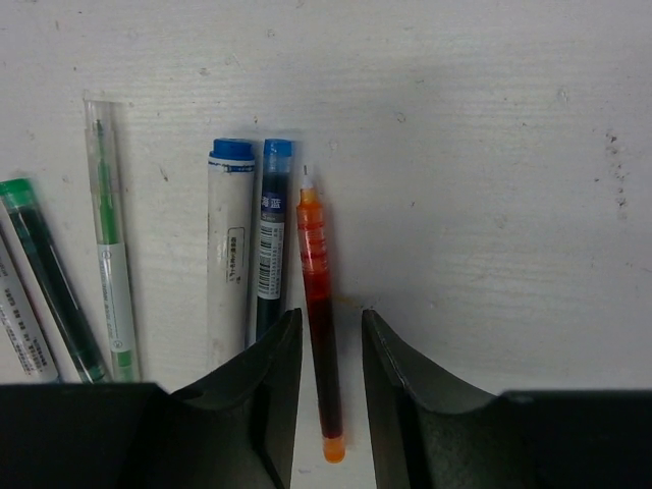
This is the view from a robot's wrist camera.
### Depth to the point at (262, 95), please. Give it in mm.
136 mm, roughly.

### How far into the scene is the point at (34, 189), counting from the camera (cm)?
Roughly 16.1 cm from the viewpoint.

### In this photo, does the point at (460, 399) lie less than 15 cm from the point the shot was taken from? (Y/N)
Y.

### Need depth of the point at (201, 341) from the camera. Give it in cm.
17.1 cm.

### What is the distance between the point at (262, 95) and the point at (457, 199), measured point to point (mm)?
It comes to 75 mm.

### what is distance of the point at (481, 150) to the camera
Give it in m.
The camera is 0.130 m from the point at (481, 150).

